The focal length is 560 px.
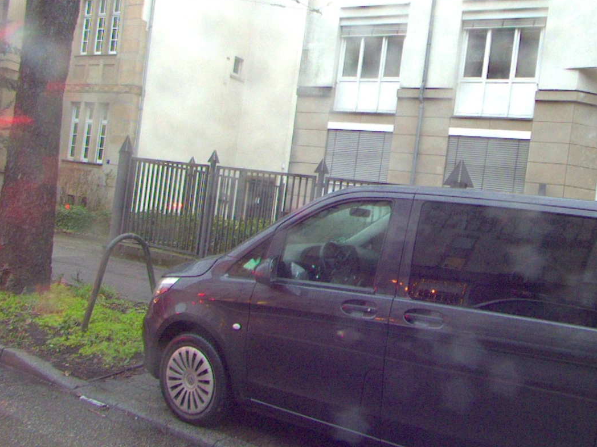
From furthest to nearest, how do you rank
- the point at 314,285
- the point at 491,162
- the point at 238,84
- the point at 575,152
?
the point at 238,84
the point at 491,162
the point at 575,152
the point at 314,285

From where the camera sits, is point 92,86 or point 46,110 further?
point 92,86

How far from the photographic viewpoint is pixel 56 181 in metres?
7.20

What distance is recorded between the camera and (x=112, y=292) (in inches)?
296

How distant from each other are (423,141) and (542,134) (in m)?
3.10

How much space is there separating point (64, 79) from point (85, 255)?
231 inches

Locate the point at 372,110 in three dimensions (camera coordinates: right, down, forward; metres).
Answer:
(2.14, -3.13, 15.95)

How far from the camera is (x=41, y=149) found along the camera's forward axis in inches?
273

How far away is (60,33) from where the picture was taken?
705cm

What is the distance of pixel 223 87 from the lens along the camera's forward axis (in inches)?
987

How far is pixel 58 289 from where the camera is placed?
756cm

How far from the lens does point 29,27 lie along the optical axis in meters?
7.02

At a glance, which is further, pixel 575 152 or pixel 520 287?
pixel 575 152

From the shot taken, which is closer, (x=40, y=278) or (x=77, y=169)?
(x=40, y=278)

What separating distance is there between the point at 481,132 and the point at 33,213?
34.7 feet

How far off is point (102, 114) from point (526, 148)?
1610cm

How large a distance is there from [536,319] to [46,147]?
237 inches

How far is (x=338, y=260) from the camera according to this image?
13.6ft

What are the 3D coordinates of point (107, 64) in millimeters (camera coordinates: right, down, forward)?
(-7019, -5747, 22267)

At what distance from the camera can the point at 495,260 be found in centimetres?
298

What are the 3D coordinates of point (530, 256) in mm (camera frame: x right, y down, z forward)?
(1254, 170, 2909)

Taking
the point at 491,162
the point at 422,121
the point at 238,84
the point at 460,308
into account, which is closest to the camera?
the point at 460,308

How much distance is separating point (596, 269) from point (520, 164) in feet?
37.6
